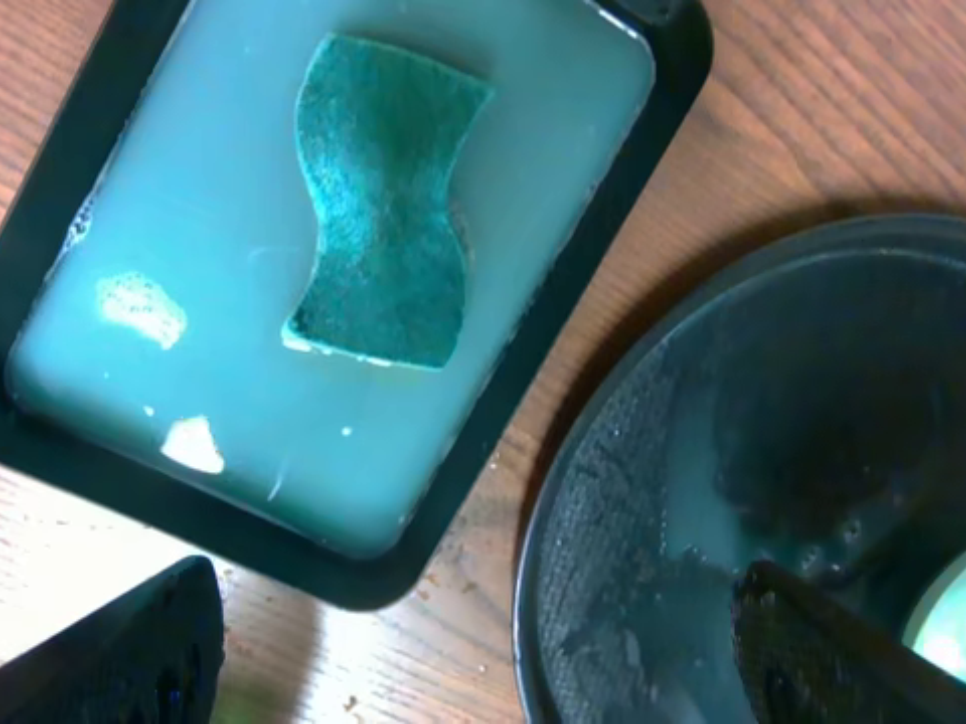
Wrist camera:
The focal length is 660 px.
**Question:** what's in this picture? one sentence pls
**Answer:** A wrist camera looks down at a wooden surface holding a rectangular tray with a green curved pad in it and a round dark container, with two dark gripper fingers at the bottom edge.

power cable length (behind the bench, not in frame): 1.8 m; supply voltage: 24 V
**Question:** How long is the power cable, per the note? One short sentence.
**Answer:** The power cable is 1.8 m long.

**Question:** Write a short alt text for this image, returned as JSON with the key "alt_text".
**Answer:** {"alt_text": "Top-down view of a wavy green pad in a dark-rimmed tray beside a round black container on a wooden table"}

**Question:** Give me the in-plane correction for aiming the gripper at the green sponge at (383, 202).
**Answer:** Left 3.5 centimetres; up 1.8 centimetres.

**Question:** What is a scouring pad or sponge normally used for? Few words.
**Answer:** Scrubbing and cleaning dishes

